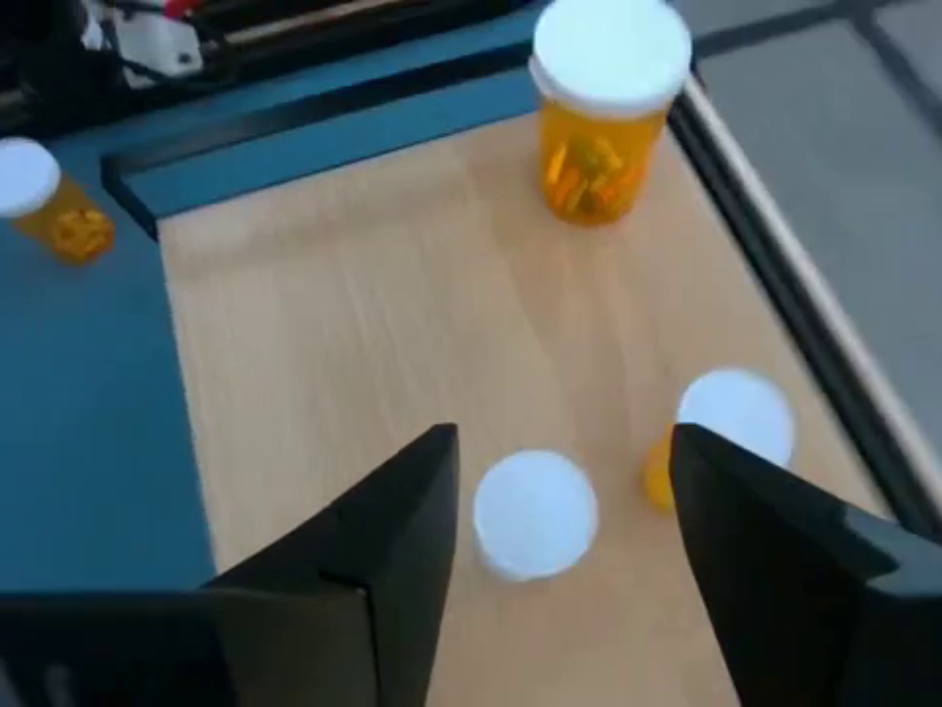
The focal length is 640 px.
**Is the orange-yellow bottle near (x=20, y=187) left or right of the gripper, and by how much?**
Left by 27.9 cm.

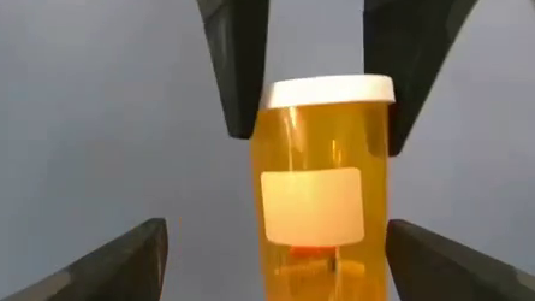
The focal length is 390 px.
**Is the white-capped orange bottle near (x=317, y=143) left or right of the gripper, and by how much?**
Right by 0.9 cm.

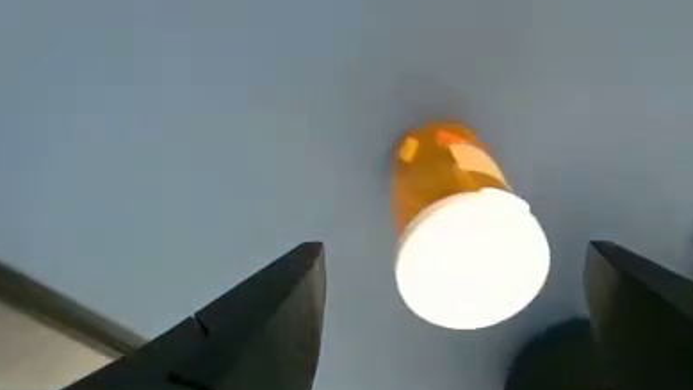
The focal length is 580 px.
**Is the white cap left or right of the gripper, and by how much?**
Right by 0.6 cm.

